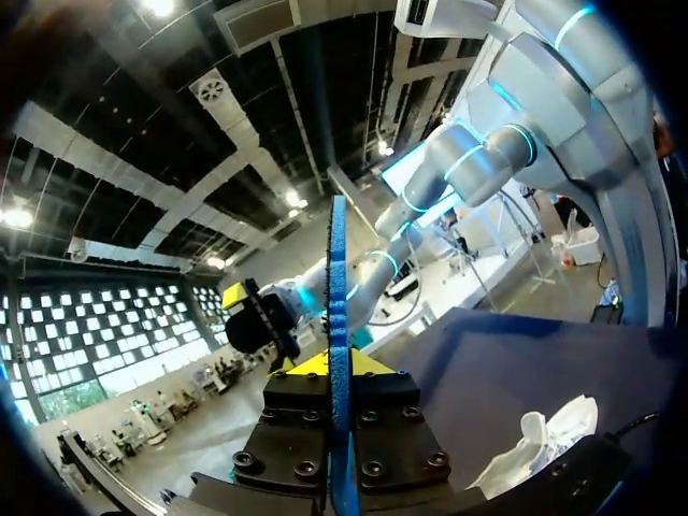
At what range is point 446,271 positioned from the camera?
4352mm

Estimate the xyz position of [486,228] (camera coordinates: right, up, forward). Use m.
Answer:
(2.314, 0.561, 3.089)

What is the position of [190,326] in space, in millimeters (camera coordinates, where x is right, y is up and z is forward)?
(-5361, -2230, 6570)

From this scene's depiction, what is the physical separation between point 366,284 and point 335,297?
460 millimetres

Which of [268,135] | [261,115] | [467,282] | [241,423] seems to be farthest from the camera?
[268,135]

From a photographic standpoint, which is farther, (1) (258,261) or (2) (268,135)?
(1) (258,261)

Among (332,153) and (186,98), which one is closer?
(186,98)

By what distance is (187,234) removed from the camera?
17.658ft

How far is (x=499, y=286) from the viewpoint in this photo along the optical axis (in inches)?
93.53

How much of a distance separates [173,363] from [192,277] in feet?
10.836

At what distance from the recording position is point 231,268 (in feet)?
24.409

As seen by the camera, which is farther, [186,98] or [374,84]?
[374,84]

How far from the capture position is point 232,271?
7.454 meters

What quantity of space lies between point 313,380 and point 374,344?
1.515 meters

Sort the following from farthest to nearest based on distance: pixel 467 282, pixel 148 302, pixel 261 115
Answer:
pixel 148 302
pixel 261 115
pixel 467 282

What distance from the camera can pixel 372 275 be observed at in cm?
56.8

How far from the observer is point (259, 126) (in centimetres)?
389.7

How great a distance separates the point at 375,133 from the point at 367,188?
194.0 cm

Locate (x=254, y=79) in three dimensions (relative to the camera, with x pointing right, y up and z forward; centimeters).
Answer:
(-155.4, 327.1, 281.4)

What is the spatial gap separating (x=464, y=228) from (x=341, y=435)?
13.842 feet

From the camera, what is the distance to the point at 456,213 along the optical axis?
354.7cm

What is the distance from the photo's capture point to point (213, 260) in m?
7.040

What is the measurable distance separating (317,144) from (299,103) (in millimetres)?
1442
